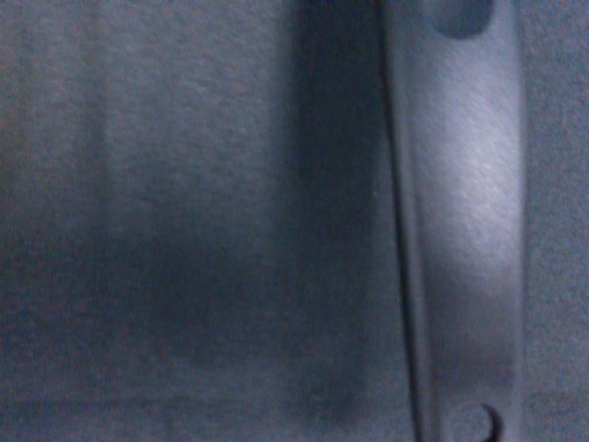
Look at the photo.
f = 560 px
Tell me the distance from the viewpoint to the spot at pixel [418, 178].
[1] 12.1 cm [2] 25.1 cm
[1] 12.1 cm
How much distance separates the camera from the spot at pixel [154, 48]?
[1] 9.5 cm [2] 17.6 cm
[2] 17.6 cm
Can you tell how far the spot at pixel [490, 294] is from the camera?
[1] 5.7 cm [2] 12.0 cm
[2] 12.0 cm
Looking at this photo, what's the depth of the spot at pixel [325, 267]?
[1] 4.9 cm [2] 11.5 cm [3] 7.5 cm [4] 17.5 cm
[4] 17.5 cm
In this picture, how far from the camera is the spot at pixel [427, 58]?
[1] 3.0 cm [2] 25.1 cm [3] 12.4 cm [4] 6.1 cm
[3] 12.4 cm
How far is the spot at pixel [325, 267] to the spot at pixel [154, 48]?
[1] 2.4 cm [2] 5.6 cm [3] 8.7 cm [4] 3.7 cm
[3] 8.7 cm
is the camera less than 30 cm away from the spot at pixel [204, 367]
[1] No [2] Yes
[2] Yes
